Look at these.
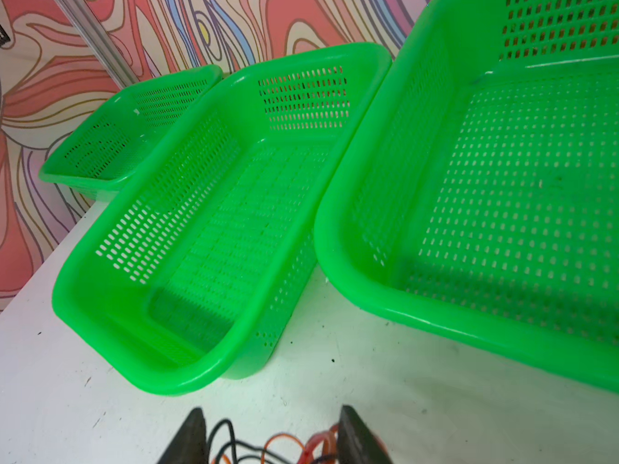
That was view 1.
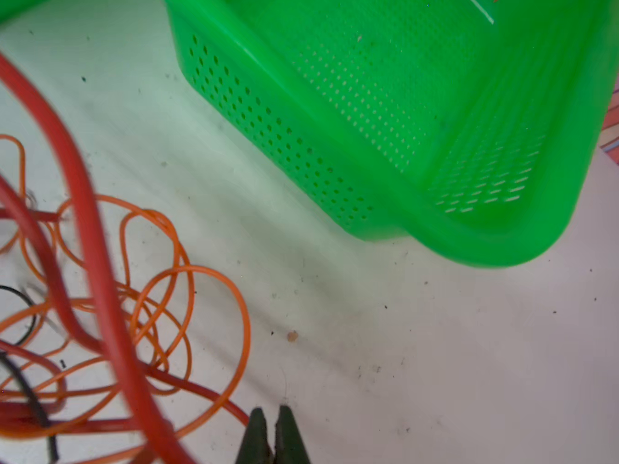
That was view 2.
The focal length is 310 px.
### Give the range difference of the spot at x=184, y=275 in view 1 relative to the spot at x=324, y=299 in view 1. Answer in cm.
by 7.6 centimetres

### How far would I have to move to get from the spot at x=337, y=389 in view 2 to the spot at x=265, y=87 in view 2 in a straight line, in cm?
roughly 16.8 centimetres

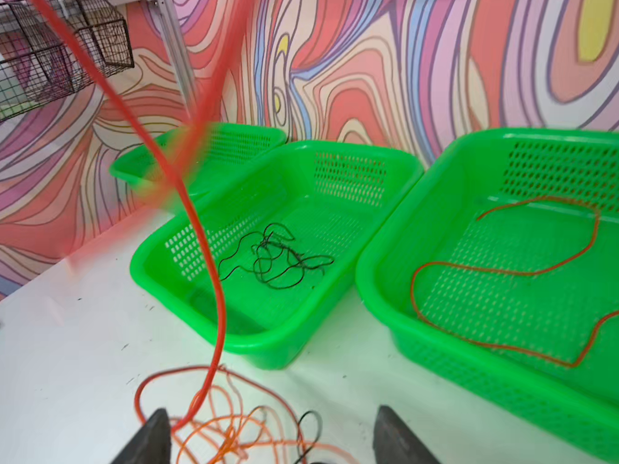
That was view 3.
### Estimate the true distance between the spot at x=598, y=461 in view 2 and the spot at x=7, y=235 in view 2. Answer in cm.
That's roughly 43.8 centimetres.

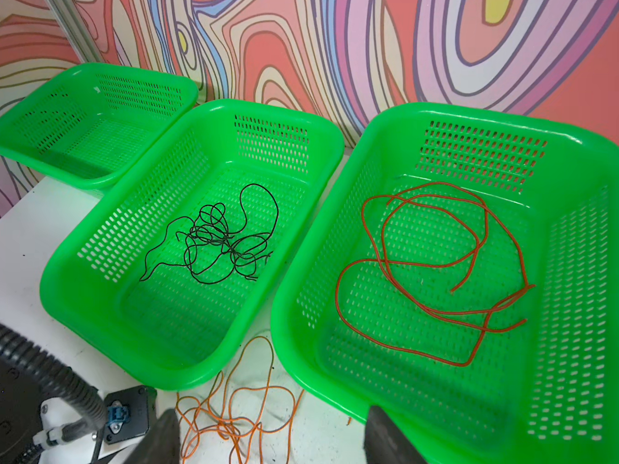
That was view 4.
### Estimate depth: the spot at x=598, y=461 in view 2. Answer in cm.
Roughly 26.9 centimetres.

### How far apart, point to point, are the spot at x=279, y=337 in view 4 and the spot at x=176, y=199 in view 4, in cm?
That's roughly 31.1 centimetres.

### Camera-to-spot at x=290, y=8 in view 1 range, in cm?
Around 45.7 centimetres.

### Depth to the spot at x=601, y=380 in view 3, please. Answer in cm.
Estimated at 30.0 centimetres.

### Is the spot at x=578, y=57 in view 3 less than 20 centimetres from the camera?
No.

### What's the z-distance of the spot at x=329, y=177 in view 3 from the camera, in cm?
56.3 centimetres from the camera.

